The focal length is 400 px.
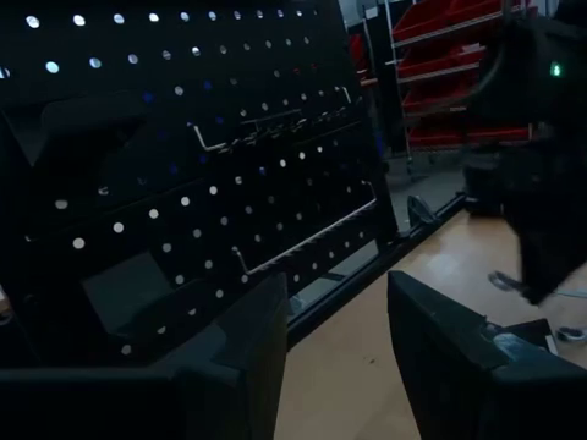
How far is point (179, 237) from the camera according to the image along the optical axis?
36.3cm

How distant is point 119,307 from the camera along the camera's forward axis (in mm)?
325

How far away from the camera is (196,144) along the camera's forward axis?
0.376 meters

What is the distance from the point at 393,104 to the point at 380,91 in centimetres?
17.2

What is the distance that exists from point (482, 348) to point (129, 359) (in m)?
0.328

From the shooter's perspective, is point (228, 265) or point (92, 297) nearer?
point (92, 297)

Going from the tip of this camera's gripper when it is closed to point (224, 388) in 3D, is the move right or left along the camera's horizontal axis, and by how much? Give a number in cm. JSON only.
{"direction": "left", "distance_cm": 2.2}

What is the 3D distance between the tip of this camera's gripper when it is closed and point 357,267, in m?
0.427

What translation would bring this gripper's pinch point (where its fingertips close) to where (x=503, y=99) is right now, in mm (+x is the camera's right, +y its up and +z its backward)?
(135, 105, -165)

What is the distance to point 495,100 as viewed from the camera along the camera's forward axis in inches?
10.88

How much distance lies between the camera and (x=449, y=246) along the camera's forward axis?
1.831 ft

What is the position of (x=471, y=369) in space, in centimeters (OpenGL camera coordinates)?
(2.9, -2.4, -6.3)

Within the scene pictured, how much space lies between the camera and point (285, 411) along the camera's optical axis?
13.30 inches

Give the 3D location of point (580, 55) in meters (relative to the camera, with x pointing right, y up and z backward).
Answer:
(0.197, 0.113, -0.263)

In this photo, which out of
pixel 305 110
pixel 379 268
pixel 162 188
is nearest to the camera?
pixel 162 188

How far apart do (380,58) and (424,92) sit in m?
0.512

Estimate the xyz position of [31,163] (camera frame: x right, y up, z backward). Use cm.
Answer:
(-17.6, 3.8, -27.0)

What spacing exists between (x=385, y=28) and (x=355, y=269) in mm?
3403

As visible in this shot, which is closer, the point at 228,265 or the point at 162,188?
the point at 162,188

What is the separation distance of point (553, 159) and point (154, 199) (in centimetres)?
32.5

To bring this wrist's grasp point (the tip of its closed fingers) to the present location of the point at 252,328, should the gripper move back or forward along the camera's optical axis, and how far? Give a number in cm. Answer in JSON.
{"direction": "back", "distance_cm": 3.8}

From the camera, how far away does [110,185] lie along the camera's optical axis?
1.062ft

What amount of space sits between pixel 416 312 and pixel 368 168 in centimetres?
47.7

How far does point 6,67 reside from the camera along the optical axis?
0.281 metres

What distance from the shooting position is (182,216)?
0.365 m

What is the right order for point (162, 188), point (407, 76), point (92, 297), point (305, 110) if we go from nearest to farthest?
point (92, 297) < point (162, 188) < point (305, 110) < point (407, 76)
